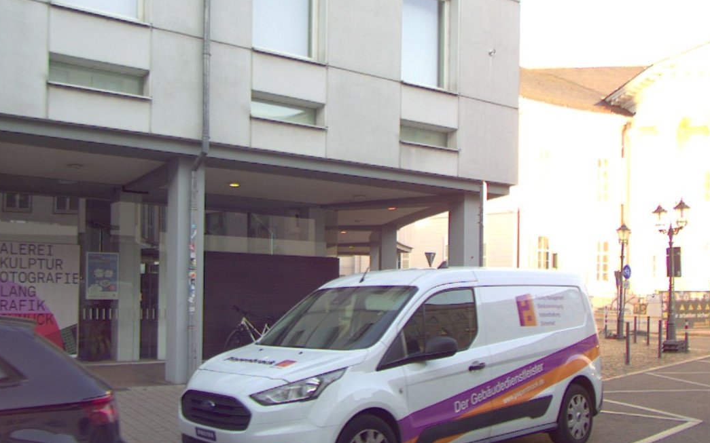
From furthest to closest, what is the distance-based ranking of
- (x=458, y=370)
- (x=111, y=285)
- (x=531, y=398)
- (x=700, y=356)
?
1. (x=700, y=356)
2. (x=111, y=285)
3. (x=531, y=398)
4. (x=458, y=370)

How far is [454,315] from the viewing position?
20.1 feet

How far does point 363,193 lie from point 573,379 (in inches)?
318

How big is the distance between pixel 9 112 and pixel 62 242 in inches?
141

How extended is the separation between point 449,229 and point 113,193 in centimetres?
694

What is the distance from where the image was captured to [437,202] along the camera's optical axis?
16844mm

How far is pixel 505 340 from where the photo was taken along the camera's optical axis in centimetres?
635

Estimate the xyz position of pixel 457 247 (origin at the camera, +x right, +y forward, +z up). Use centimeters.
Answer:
(210, 1429, -54)

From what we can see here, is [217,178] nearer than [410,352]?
No

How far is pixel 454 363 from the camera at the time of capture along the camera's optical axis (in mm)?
5711

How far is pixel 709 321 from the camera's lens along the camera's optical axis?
3479cm

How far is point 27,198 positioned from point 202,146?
7113 millimetres

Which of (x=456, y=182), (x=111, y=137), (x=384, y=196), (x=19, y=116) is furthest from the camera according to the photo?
(x=384, y=196)

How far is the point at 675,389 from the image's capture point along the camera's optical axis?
36.5 ft

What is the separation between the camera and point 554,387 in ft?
22.3

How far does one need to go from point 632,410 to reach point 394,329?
517 cm

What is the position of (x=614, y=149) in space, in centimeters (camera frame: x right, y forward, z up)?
(1687, 4742, 442)

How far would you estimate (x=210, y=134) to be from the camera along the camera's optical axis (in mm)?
10473

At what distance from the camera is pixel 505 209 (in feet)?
140

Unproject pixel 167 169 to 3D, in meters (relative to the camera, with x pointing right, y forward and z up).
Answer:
(-3.04, 10.67, 0.82)

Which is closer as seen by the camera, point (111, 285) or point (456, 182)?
point (111, 285)

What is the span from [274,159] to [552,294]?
5580mm

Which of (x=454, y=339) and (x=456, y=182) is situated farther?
(x=456, y=182)
